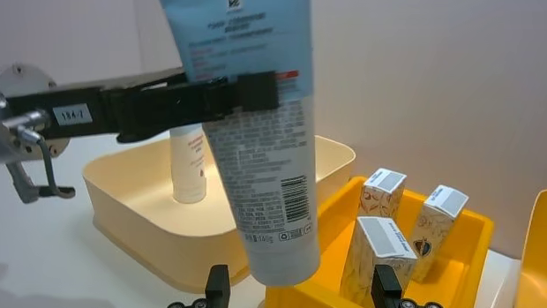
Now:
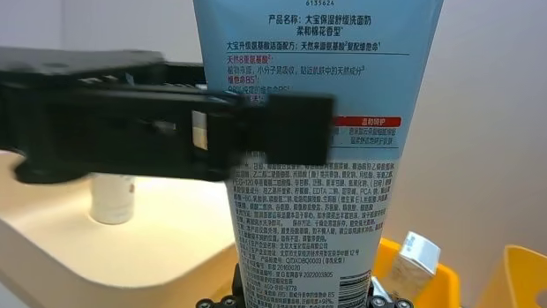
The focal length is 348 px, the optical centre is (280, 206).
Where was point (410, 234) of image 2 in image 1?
[439, 187]
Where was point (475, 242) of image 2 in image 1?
[517, 191]
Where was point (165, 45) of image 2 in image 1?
hidden
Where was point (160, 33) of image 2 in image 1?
hidden
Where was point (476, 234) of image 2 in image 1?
[517, 183]
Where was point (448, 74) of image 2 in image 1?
[470, 32]
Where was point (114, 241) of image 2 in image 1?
[192, 215]
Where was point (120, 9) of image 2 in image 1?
hidden
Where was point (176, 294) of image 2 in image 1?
[234, 243]
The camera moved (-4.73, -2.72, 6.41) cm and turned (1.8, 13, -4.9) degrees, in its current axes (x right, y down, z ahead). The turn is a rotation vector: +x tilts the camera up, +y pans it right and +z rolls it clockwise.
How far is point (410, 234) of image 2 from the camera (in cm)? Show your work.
Match in image 1: (439, 187)
Lens distortion: small
With the camera's turn undone = (439, 187) rotated by (-1.8, -13, 4.9) degrees = (352, 208)
Shift in x = 352 - 410 = -58 px
Pixels from centre = 352 - 280 = 72 px
Depth = (focal length * move right - pixels from centre * move ahead) / shift = (348 * (-4.73) - 72 * 6.41) / (-58) = (-1646.04 - 461.52) / (-58) = -2107.56 / (-58) = 36.3 cm
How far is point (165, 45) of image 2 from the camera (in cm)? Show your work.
Match in image 1: hidden, so can't triangulate
Estimated depth: about 56.9 cm
